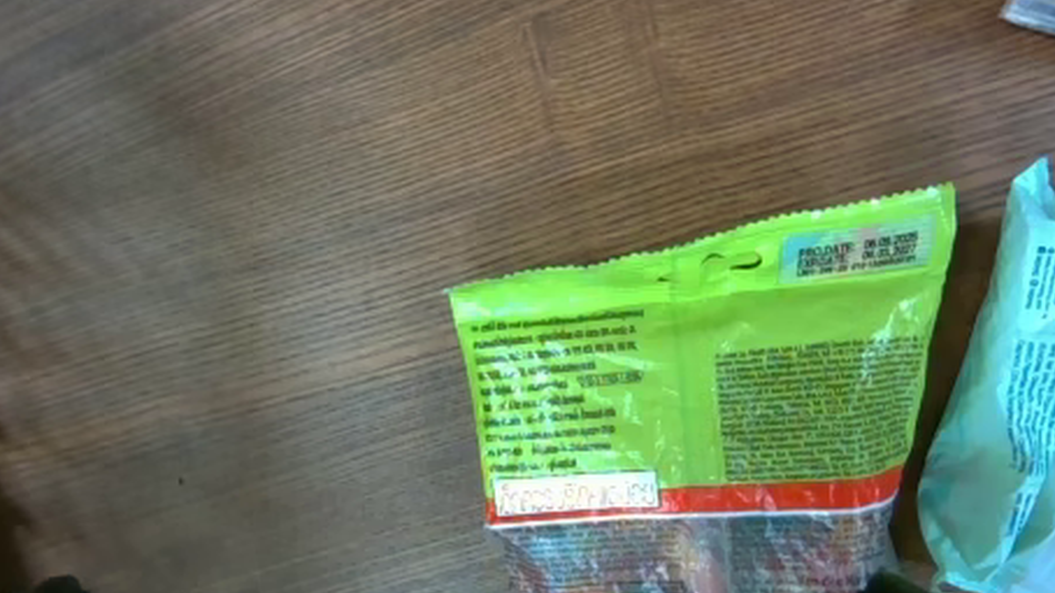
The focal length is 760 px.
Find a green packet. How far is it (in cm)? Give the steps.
Location: (695, 373)
Opposite edges: (489, 523), (903, 462)
Apparent size = sqrt((903 - 489)^2 + (523 - 462)^2) = 418 px
Actual size ≈ 12.2 cm
Depth = focal length * actual size / apparent size = 760 * 12.2 / 418 = 22.2 cm
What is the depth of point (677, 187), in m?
0.240
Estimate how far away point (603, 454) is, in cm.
22.5
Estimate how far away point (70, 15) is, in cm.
25.8
